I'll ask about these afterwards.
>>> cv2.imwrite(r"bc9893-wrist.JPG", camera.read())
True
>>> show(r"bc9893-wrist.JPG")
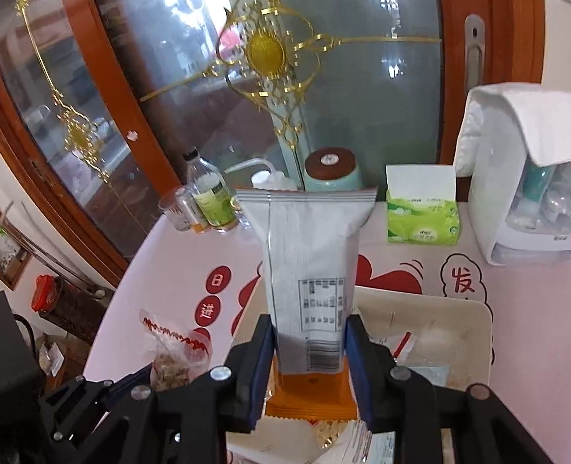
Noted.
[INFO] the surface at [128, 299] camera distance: 21 inches.
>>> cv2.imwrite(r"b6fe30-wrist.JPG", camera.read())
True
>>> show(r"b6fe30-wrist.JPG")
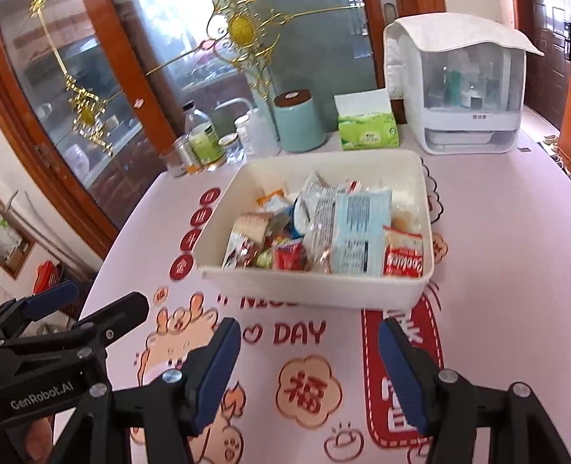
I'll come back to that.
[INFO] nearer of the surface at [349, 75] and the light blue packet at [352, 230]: The light blue packet at [352, 230].
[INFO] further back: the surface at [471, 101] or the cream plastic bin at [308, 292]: The surface at [471, 101].
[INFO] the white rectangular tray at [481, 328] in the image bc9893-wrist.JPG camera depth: 10 inches.
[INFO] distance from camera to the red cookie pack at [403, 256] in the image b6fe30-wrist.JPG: 11 inches.
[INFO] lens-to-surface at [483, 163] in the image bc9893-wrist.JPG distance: 13 inches.
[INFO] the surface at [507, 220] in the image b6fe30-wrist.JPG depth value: 13 inches.
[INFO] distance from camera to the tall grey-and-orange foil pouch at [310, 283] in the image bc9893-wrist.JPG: 4 inches.
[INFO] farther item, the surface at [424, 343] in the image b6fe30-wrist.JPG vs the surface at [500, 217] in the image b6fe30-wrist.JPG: The surface at [500, 217] in the image b6fe30-wrist.JPG.
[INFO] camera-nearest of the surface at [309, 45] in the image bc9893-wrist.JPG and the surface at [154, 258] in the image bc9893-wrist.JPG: The surface at [309, 45] in the image bc9893-wrist.JPG.
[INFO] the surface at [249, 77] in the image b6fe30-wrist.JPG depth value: 24 inches.
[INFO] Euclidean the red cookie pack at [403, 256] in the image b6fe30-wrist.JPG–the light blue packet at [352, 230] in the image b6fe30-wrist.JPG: 3 inches.
